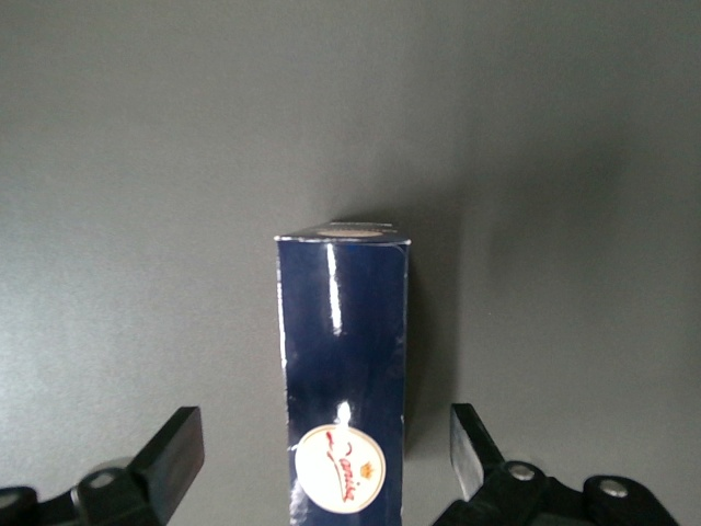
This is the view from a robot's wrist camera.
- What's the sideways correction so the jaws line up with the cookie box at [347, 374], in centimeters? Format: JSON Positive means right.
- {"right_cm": 1.0}
